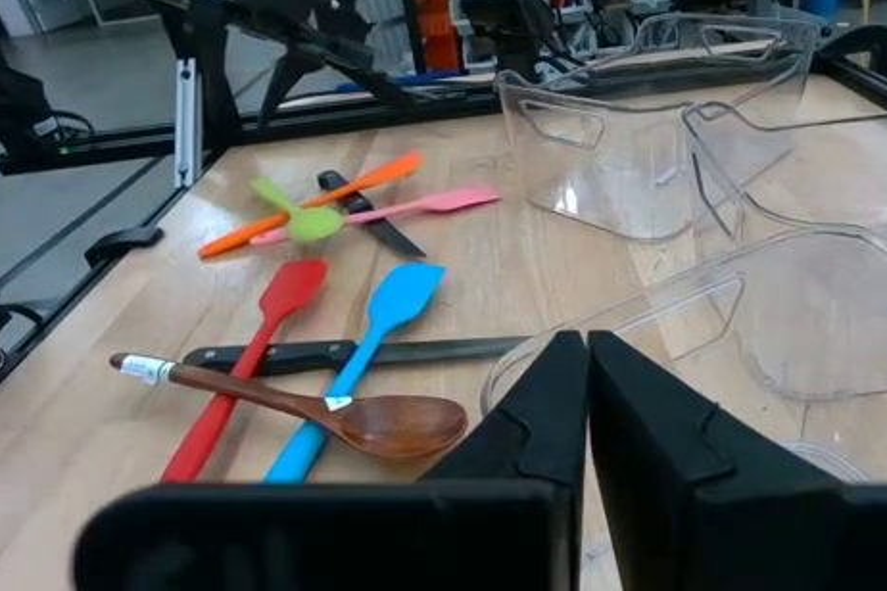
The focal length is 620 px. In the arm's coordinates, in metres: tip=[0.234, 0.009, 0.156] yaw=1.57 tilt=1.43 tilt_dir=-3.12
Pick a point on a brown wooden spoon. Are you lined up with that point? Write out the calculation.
Brown wooden spoon: pixel (396, 426)
Where the gripper would land if lowered straight down: below the image
Gap right in the image ~ -0.091 m
Gap up in the image ~ 0.131 m
Image right, in the arm's axes = (cos(yaw), sin(yaw)) = (cos(1.57), sin(1.57)) = (0.001, 1.000)
Image up, in the arm's axes = (-sin(yaw), cos(yaw)) = (-1.000, 0.001)
Move = gap right * image right + gap up * image up = -0.091 * (0.001, 1.000) + 0.131 * (-1.000, 0.001) = (-0.131, -0.091) m
Target = tip + move = (0.234, 0.009) + (-0.131, -0.091) = (0.103, -0.082) m
Length of the move = sqrt((-0.131)**2 + (-0.091)**2) = 0.160 m
Lined up (within 0.02 m)? 0.160 >= 0.02, so no
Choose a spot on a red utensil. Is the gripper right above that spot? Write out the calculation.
Red utensil: pixel (298, 277)
Where the gripper would land if lowered straight down: below the image
Gap right in the image ~ -0.187 m
Gap up in the image ~ 0.281 m
Image right, in the arm's axes = (cos(yaw), sin(yaw)) = (cos(1.57), sin(1.57)) = (0.001, 1.000)
Image up, in the arm's axes = (-sin(yaw), cos(yaw)) = (-1.000, 0.001)
Move = gap right * image right + gap up * image up = -0.187 * (0.001, 1.000) + 0.281 * (-1.000, 0.001) = (-0.281, -0.187) m
Target = tip + move = (0.234, 0.009) + (-0.281, -0.187) = (-0.047, -0.178) m
Length of the move = sqrt((-0.281)**2 + (-0.187)**2) = 0.338 m
Lined up (within 0.02 m)? 0.338 >= 0.02, so no
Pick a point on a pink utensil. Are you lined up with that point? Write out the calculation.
Pink utensil: pixel (461, 198)
Where the gripper would land if lowered straight down: below the image
Gap right in the image ~ -0.084 m
Gap up in the image ~ 0.411 m
Image right, in the arm's axes = (cos(yaw), sin(yaw)) = (cos(1.57), sin(1.57)) = (0.001, 1.000)
Image up, in the arm's axes = (-sin(yaw), cos(yaw)) = (-1.000, 0.001)
Move = gap right * image right + gap up * image up = -0.084 * (0.001, 1.000) + 0.411 * (-1.000, 0.001) = (-0.411, -0.084) m
Target = tip + move = (0.234, 0.009) + (-0.411, -0.084) = (-0.177, -0.075) m
Length of the move = sqrt((-0.411)**2 + (-0.084)**2) = 0.419 m
Lined up (within 0.02 m)? 0.419 >= 0.02, so no
